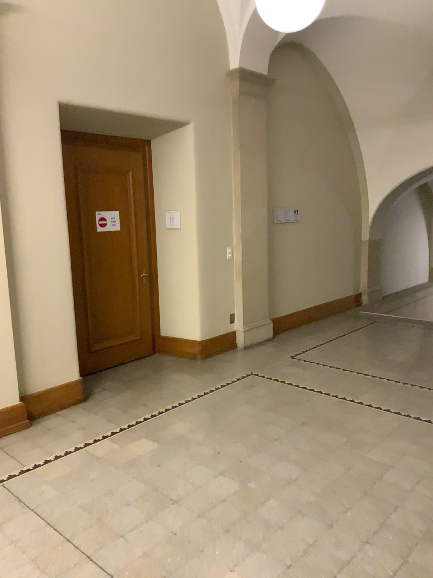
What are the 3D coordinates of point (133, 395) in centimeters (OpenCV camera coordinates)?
(-78, 106, 452)

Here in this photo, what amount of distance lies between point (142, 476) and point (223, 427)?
2.88 ft

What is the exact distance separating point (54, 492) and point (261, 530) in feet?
4.29

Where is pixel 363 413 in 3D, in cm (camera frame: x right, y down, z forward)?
(122, 108, 395)

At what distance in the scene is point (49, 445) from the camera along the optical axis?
3.56m

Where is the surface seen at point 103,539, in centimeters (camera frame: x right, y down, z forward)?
(-59, 135, 252)

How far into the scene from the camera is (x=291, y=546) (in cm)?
244

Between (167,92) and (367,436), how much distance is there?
3.70 meters

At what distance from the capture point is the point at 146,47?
4684mm

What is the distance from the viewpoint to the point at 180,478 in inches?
121

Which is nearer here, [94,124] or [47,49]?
[47,49]

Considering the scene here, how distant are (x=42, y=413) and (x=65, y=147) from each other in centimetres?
252

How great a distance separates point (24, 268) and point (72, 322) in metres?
0.71

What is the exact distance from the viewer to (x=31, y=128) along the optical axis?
3865 mm

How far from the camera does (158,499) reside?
2.86 m

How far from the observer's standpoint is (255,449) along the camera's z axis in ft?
11.2

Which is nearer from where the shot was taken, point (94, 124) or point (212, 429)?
point (212, 429)

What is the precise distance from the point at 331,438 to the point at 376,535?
105 centimetres

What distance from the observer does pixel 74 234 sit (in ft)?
15.9

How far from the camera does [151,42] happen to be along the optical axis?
473 centimetres
